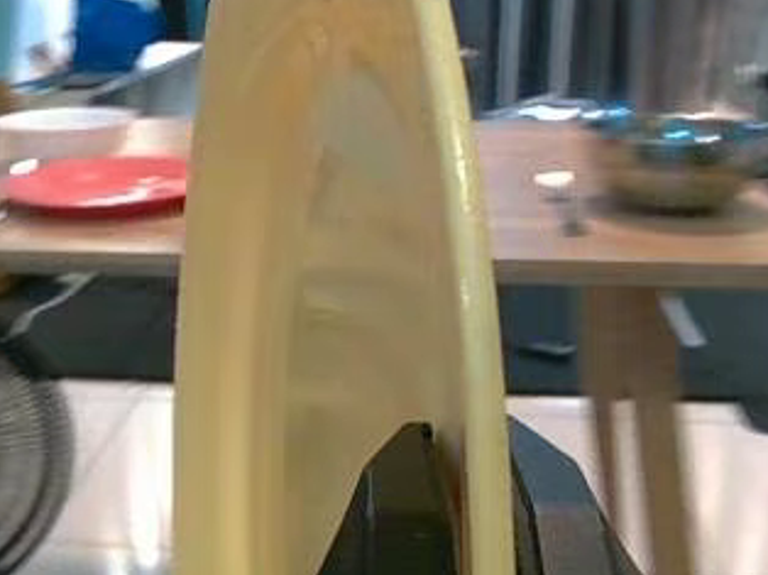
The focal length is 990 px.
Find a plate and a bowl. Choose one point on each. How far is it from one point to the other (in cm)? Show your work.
Plate: pixel (111, 187), depth ≈ 93.1 cm
Bowl: pixel (688, 162), depth ≈ 87.9 cm
Gap in the image plane ≈ 52.6 cm
Depth gap = 93.1 - 87.9 = 5.2 cm
Distance = √(gap in the image plane² + depth gap²) = √(52.6² + 5.2²) = 52.9 cm
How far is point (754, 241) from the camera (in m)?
0.833
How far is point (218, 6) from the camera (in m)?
0.174
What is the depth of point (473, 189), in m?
0.072
